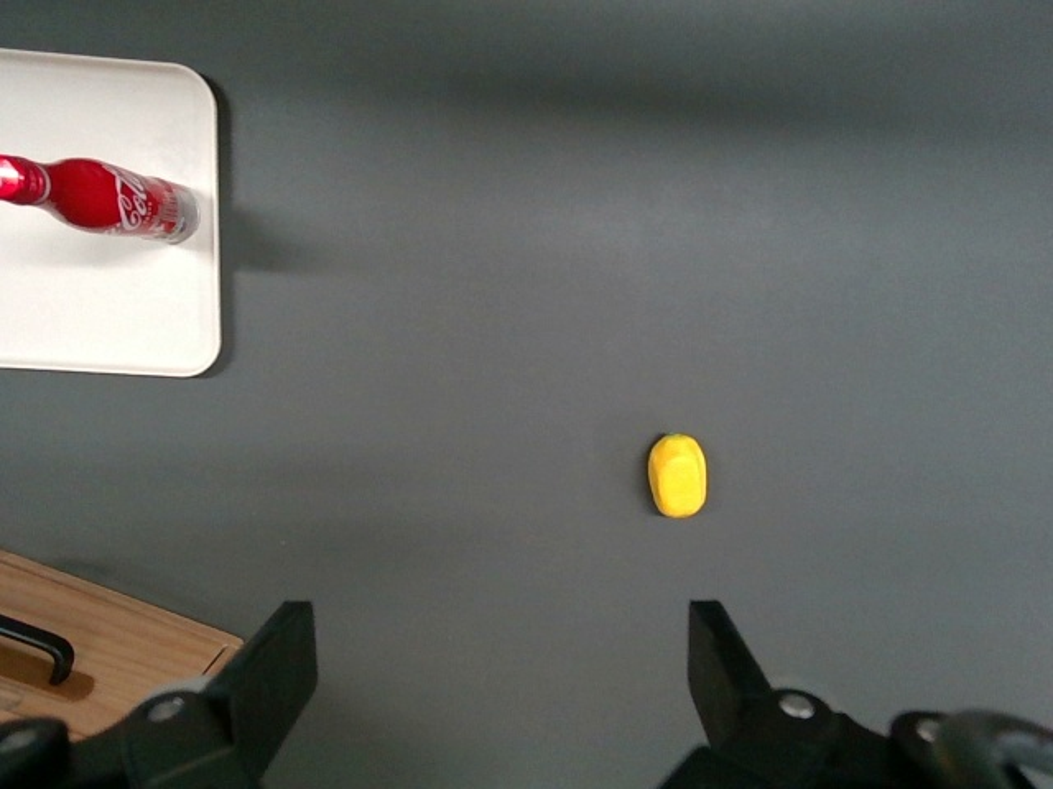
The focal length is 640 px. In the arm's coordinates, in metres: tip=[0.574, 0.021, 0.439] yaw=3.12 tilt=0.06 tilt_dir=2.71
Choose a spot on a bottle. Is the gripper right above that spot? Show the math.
Bottle: pixel (101, 198)
Going straight down, the gripper lands at: (498, 380)
Offset right in the picture: about -0.269 m
Offset up in the picture: about 0.149 m
Picture right, in the arm's axes = (cos(yaw), sin(yaw)) = (cos(3.12), sin(3.12)) = (-1.000, 0.022)
Picture up, in the arm's axes = (-sin(yaw), cos(yaw)) = (-0.022, -1.000)
Move = offset right * picture right + offset up * picture up = -0.269 * (-1.000, 0.022) + 0.149 * (-0.022, -1.000) = (0.266, -0.155) m
Target = tip + move = (0.574, 0.021) + (0.266, -0.155) = (0.840, -0.134) m
Distance to move = sqrt(0.266^2 + (-0.155)^2) = 0.308 m
Lined up (within 0.02 m)? 0.308 >= 0.02, so no
